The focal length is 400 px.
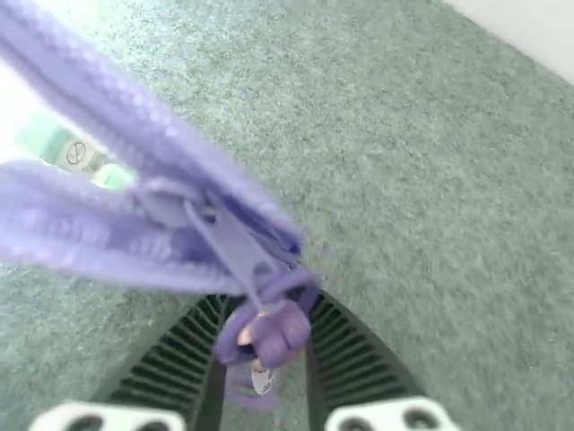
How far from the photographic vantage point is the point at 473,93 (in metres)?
0.352

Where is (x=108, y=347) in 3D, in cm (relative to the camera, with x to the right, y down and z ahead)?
(-10.6, 7.5, 23.2)

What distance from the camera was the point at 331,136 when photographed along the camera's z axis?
1.032 feet

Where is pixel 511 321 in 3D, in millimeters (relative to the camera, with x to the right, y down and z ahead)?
(142, 69, 266)

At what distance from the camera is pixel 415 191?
301mm

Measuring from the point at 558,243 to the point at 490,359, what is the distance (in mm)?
107

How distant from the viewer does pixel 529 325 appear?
26.6cm

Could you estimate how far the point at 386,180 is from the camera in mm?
302

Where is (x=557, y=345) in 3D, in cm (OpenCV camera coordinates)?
(17.0, 8.4, 26.3)

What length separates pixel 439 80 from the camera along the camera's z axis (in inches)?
13.94

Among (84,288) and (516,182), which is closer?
(84,288)

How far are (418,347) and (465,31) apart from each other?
11.92 inches

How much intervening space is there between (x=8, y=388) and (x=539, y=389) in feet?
1.009

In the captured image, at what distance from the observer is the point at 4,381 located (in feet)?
0.717

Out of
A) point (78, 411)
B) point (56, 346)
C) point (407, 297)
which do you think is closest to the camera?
point (78, 411)

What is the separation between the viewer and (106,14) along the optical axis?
13.49 inches

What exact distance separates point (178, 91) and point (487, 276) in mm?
264

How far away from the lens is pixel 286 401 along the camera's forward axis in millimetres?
231

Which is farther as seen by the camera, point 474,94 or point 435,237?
point 474,94

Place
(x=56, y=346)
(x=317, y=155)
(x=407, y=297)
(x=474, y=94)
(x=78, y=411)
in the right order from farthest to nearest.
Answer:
(x=474, y=94) → (x=317, y=155) → (x=407, y=297) → (x=56, y=346) → (x=78, y=411)

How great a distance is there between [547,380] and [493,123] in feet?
0.656

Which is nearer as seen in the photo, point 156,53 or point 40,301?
point 40,301

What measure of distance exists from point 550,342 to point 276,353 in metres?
0.237
